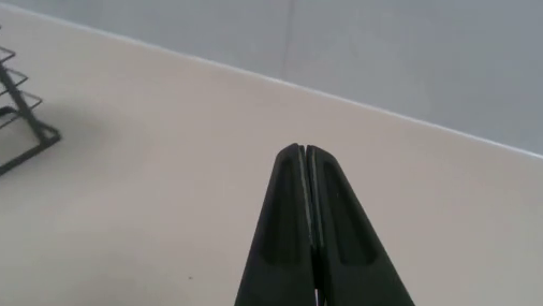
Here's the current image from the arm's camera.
Guess how far the surface at (x=522, y=131) is from the lens.
Options: 22.5 inches | 15.9 inches
-> 22.5 inches
How far would I have to move to get from the surface at (x=463, y=285) to the surface at (x=522, y=131) in a straight line?
Options: 3.6 inches | 12.1 inches | 6.6 inches
-> 12.1 inches
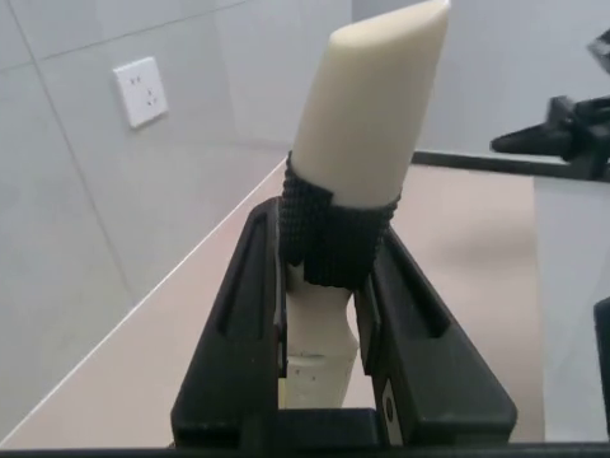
Guess how far the surface at (x=318, y=228) is from the lens.
Options: 20.2 inches | 10.8 inches | 3.1 inches | 5.8 inches
-> 3.1 inches
How far would I have to move to get from the surface at (x=13, y=152) to the surface at (x=300, y=73) in a straight line?
Options: 51.0 inches | 15.0 inches | 33.9 inches | 22.5 inches
-> 33.9 inches
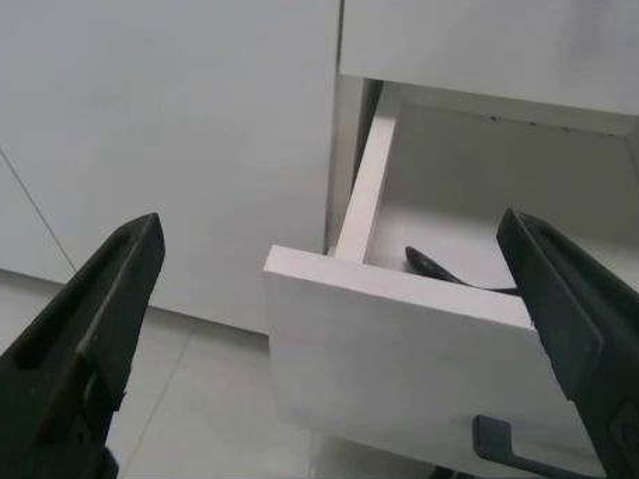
Guess how far the spoon seen at (x=425, y=262) is from the lens.
Options: 17.4 inches | 45.6 inches | 28.1 inches
-> 17.4 inches
How far would I have to move to get from the surface at (x=407, y=27) to the spoon seen at (x=425, y=262) in a straight line?
Options: 4.1 inches | 8.4 inches | 17.1 inches | 34.9 inches
-> 8.4 inches
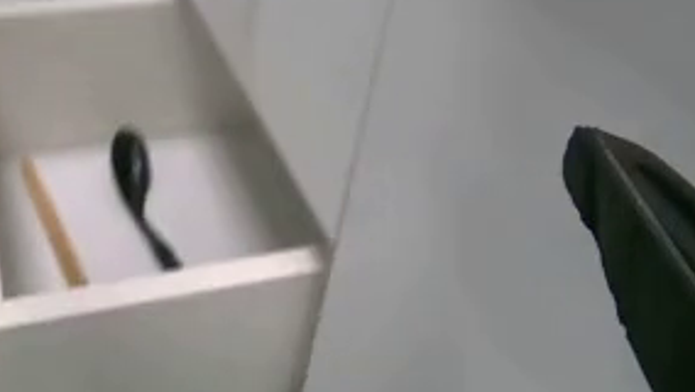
Guess how far the pale wooden stick seen at (x=57, y=231) is from the lens.
Options: 9.6 inches | 24.0 inches | 6.1 inches | 15.2 inches
-> 24.0 inches
How far would I have to move to get from the pale wooden stick seen at (x=57, y=231) to the spoon seen at (x=140, y=194) in a straight line?
Options: 1.4 inches | 2.9 inches
-> 2.9 inches
